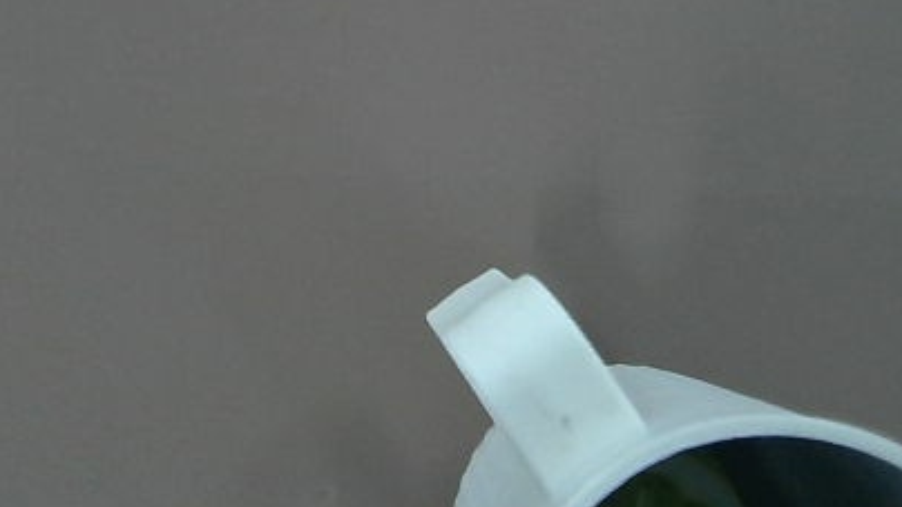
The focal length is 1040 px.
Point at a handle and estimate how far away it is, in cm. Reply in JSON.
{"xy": [523, 354], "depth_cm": 17.9}
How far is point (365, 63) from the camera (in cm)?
27.1
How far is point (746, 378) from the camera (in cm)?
27.2
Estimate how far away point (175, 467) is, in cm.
25.2
